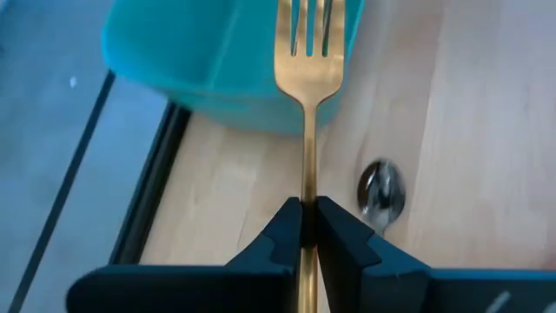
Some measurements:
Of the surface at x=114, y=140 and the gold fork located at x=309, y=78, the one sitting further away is the surface at x=114, y=140.
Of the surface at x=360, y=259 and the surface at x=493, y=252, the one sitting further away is the surface at x=493, y=252.
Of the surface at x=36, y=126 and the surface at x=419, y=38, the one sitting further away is the surface at x=36, y=126.
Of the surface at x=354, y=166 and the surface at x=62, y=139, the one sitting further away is the surface at x=62, y=139.
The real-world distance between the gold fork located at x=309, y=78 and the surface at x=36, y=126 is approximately 2.10 metres.
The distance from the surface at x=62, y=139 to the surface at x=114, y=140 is 0.43 metres.
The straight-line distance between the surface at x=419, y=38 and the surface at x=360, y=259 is 0.28 metres.
